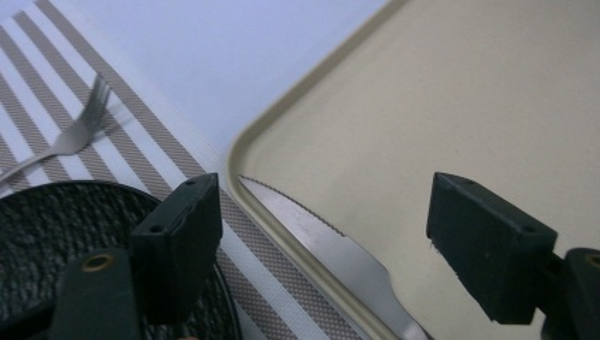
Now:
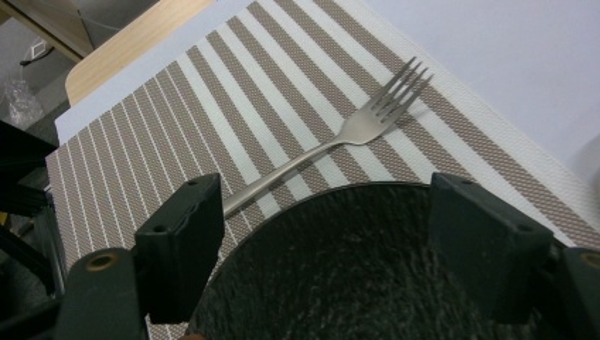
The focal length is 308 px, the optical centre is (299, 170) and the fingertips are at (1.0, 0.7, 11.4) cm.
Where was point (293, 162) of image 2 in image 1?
[5, 175]
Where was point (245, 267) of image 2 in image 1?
out of view
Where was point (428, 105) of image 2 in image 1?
[133, 114]
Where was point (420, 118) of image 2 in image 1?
[125, 125]
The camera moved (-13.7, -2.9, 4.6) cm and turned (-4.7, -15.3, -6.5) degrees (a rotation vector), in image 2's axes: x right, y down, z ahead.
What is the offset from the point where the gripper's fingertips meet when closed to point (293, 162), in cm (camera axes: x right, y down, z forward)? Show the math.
In image 1: (5, 175)
Lens distortion: small
With the camera's turn undone = (5, 175) rotated by (4.7, 15.3, 6.5) degrees = (134, 128)
Shift in x = 134 − 293 = -159 px
Pixels from centre = 134 − 299 = -165 px
Depth = (focal length × move right − pixels from centre × move ahead) ÷ shift = (308 × (-13.7) − (-165) × 4.6) ÷ (-159) = (-4219.6 − (-759)) ÷ (-159) = -3460.6 ÷ (-159) = 21.8 cm
Right of the camera = (x − centre x) × depth ÷ focal length = (293 − 299) × 21.8 ÷ 308 = -0.4 cm
Down from the camera = (y − centre y) × depth ÷ focal length = (162 − 170) × 21.8 ÷ 308 = -0.6 cm
Offset = (right, down, depth) − fingertips = (-0.4, -0.6, 21.8) − (1.0, 0.7, 11.4) = (-1.4, -1.3, 10.4) cm
Would closing now pinch that exact spot? no
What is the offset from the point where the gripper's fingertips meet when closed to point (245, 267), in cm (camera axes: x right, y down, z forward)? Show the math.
In image 1: out of view, so can't triangulate
Depth ≈ 17.3 cm
Right of the camera = (x − centre x) × depth ÷ focal length = (245 − 299) × 17.3 ÷ 308 = -3.0 cm
Down from the camera = (y − centre y) × depth ÷ focal length = (267 − 170) × 17.3 ÷ 308 = 5.4 cm
Offset = (right, down, depth) − fingertips = (-3.0, 5.4, 17.3) − (1.0, 0.7, 11.4) = (-4.0, 4.7, 5.9) cm
Would closing now pinch that exact spot? no
